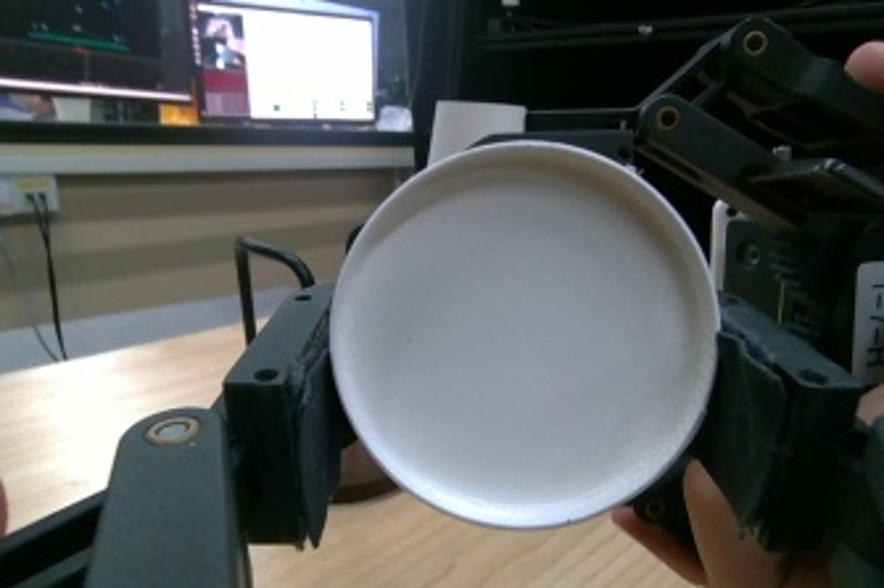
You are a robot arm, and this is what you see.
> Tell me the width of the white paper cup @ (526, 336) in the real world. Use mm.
In reality, the white paper cup @ (526, 336) is 59 mm wide.
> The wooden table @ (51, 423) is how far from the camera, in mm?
The wooden table @ (51, 423) has a depth from the camera of 348 mm.
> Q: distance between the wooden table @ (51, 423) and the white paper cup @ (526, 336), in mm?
The 3D distance between the wooden table @ (51, 423) and the white paper cup @ (526, 336) comes to 370 mm.
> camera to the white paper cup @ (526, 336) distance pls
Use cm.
From the viewpoint of this photo, the white paper cup @ (526, 336) is 8.9 cm away.
